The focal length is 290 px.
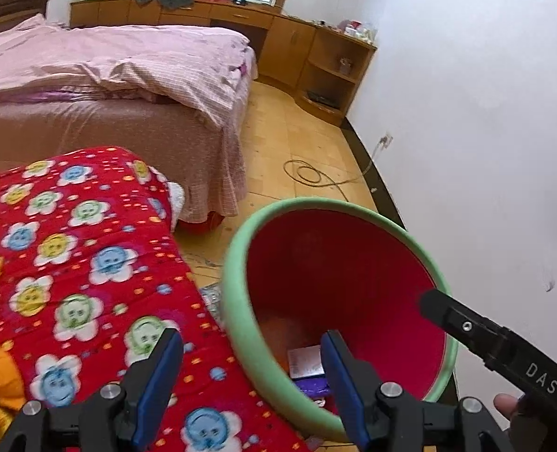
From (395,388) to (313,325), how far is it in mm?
376

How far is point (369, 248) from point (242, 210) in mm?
898

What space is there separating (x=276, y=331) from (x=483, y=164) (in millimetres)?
973

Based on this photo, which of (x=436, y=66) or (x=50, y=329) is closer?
(x=50, y=329)

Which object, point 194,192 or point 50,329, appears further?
point 194,192

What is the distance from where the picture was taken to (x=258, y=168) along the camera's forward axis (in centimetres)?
147.5

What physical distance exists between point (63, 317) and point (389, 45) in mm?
2299

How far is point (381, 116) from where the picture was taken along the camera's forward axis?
67.69 inches

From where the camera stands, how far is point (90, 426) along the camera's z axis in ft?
0.157

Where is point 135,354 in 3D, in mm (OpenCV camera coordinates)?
(-92, 81, 155)

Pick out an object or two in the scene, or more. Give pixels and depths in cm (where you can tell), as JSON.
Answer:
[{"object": "red flowered table cloth", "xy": [95, 279], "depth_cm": 18.3}, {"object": "wooden cabinet", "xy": [320, 58], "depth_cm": 229.9}, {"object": "cable", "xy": [311, 176]}]

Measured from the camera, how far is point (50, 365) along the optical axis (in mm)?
126

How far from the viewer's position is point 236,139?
0.790m

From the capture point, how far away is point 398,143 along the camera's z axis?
1.481 metres

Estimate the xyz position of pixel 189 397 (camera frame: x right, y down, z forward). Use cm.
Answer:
(-5.4, 10.4, 14.7)

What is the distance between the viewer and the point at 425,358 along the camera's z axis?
0.846 feet

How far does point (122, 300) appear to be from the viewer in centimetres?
17.9
